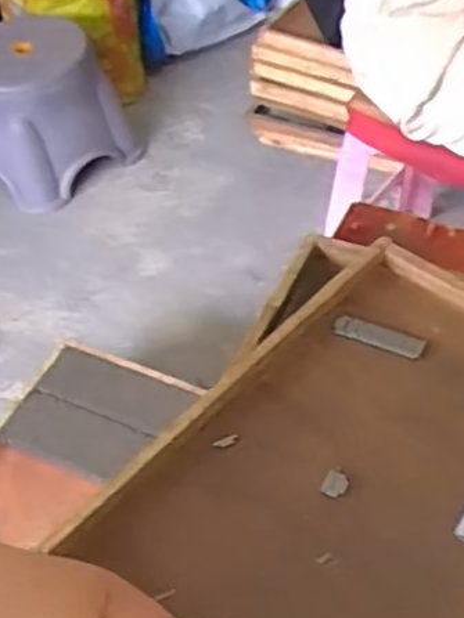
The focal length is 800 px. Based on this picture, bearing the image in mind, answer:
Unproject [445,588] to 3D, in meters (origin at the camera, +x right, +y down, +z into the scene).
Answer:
(0.144, 0.188, 0.520)

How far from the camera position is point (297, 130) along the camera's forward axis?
64.00 inches

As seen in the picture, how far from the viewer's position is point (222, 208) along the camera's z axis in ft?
5.20

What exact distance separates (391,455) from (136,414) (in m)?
0.59

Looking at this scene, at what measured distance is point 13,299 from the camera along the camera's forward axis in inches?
59.24

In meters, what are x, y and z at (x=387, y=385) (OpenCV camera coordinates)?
(0.126, 0.062, 0.637)

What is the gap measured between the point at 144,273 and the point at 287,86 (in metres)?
0.46

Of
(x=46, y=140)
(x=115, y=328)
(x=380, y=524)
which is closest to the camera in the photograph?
(x=380, y=524)

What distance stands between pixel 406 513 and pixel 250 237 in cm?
96.3

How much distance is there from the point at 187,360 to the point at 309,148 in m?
0.57

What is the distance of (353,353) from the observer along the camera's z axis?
0.66m

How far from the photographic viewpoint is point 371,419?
24.24 inches

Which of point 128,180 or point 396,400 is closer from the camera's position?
point 396,400

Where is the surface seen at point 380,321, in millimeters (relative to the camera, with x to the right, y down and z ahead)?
(127, 11, 679)

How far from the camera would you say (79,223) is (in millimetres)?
1626

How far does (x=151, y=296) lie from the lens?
4.800 ft

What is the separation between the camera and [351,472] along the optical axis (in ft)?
1.93

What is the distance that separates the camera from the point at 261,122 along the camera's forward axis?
1.67 meters

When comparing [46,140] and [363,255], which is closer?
[363,255]

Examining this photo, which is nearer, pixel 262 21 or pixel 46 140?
pixel 46 140

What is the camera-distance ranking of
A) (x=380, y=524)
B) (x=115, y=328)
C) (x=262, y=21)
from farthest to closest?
1. (x=262, y=21)
2. (x=115, y=328)
3. (x=380, y=524)

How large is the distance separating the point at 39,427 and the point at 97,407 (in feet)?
0.28

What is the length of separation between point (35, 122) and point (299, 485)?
46.73 inches
